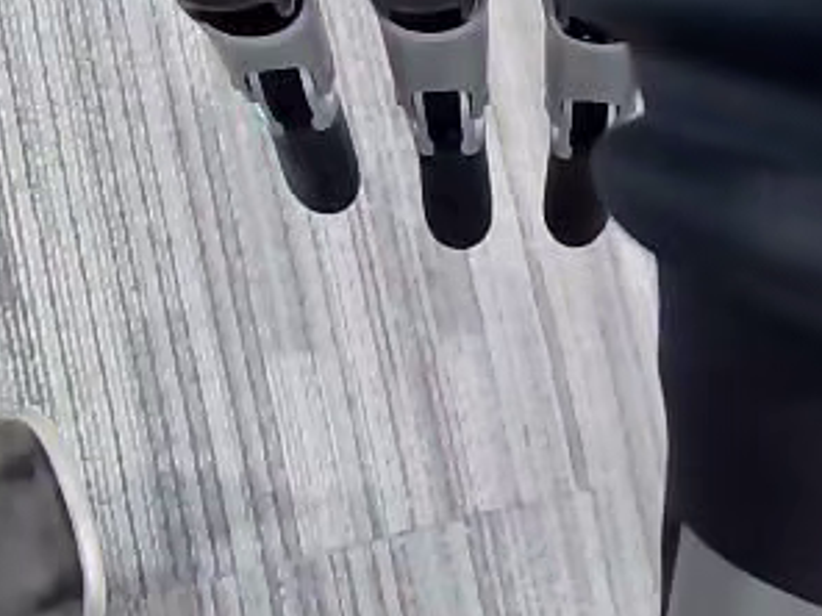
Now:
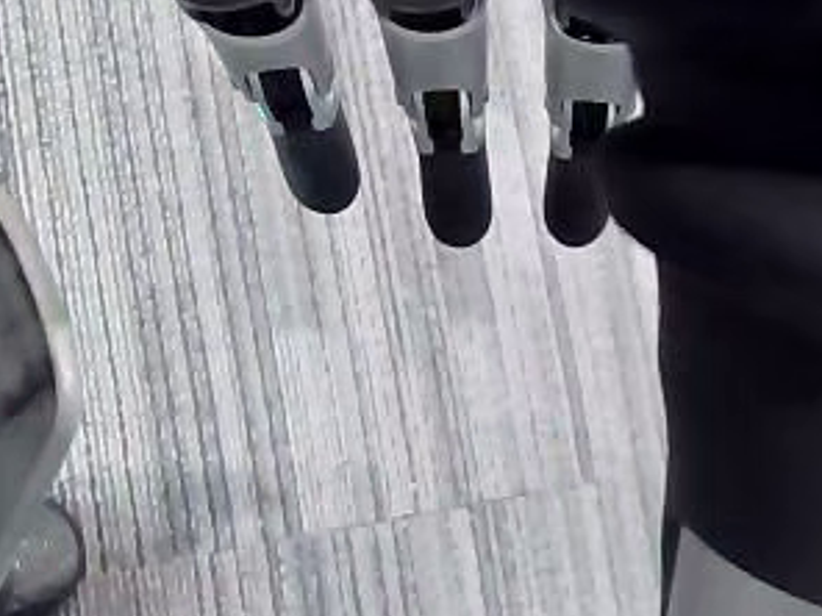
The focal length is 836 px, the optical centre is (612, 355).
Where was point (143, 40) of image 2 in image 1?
[125, 77]
